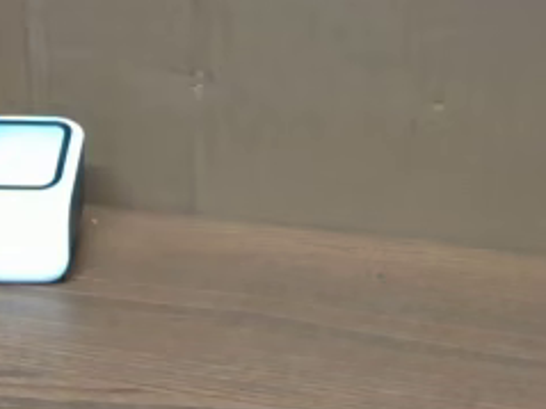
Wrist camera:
Input: What's the distance to the point at (371,398) from the camera position (centimeters)? A rough figure will do. Answer in JSON.
Output: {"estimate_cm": 42}
Input: Distance of the point at (284,71) relative to the point at (188,110) (centimeters)? A rough figure will do. Answer in JSON.
Output: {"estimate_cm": 9}
Input: Please give distance of the point at (371,398) from the point at (101,179). Report lengths in centimeters. A rough figure will do. Answer in JSON.
Output: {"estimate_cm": 34}
Input: In this picture, how far from the camera is the point at (188,110) (centimeters)? A rough figure will do. Answer in JSON.
Output: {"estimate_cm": 62}
Input: quick q: the point at (407,295) under 32 centimetres from the cam? Answer in JSON.
Output: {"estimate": false}
Input: Depth estimate for the point at (53,106), please. Report lengths in centimeters. A rough figure will do. Answer in JSON.
Output: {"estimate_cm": 64}
Input: Depth of the point at (101,179) from the viewer (centimeters)? A rough figure will do. Answer in JSON.
Output: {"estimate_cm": 66}
Input: The point at (284,71): more than 100 centimetres from the lens or not? Answer in JSON.
Output: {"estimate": false}
